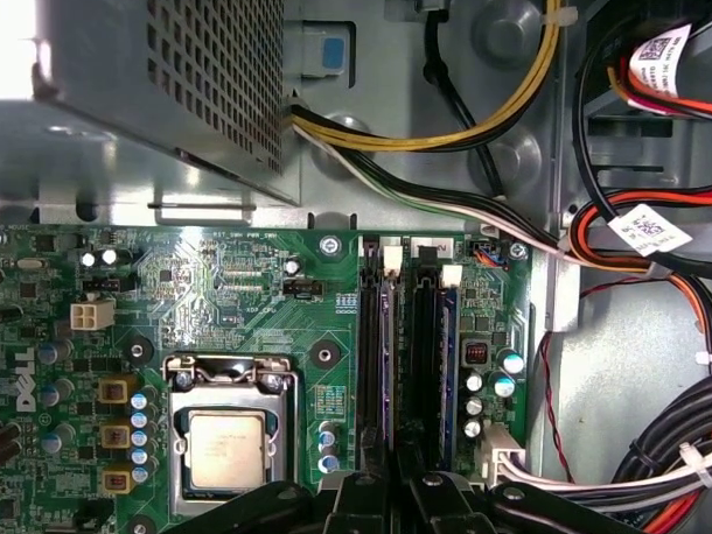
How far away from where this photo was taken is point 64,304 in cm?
18.4

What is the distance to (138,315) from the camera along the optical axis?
0.602 ft

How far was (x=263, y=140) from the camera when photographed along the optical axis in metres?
0.124

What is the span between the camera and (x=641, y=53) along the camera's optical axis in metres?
0.121

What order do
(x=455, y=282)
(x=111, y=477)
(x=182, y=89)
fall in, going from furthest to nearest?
(x=111, y=477)
(x=455, y=282)
(x=182, y=89)

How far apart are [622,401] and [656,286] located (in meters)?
0.052

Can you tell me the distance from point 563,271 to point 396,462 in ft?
0.345

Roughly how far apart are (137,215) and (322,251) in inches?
3.00

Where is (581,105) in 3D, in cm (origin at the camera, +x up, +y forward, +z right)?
(4.3, 12.1, 6.0)

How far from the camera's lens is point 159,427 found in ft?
0.600

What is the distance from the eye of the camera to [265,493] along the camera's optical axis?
97 mm

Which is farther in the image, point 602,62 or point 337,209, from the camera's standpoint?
point 337,209

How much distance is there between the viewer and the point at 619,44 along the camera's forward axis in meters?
0.131

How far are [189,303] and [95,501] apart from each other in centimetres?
9.1

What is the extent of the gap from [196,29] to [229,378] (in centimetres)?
13.6

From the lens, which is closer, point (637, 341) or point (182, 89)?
point (182, 89)

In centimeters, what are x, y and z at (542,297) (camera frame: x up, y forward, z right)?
(-1.3, 18.9, 7.6)

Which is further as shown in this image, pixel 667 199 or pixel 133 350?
pixel 133 350

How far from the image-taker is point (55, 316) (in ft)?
0.606

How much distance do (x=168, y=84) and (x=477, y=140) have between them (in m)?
0.111

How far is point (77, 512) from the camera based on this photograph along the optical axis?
18.8 centimetres

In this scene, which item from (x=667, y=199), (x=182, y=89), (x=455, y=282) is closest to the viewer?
(x=182, y=89)

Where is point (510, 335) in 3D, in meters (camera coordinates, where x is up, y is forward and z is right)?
(-0.027, 0.180, 0.061)
